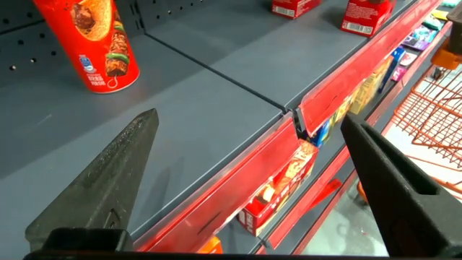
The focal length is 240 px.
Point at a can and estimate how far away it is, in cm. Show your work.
Location: (84, 22)
Edges: (66, 52), (120, 19)
Size in the image = √((120 − 66)² + (52 − 19)²) = 63 px
Actual size ≈ 6.3 cm
Depth = focal length × actual size ÷ size in the image = 240 × 6.3 ÷ 63 = 24.0 cm
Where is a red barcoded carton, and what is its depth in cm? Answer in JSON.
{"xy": [267, 203], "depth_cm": 49.3}
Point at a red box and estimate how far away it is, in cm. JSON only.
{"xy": [368, 13], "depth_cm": 33.0}
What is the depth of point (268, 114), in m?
0.23
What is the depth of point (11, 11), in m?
0.27
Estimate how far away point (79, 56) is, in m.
0.23
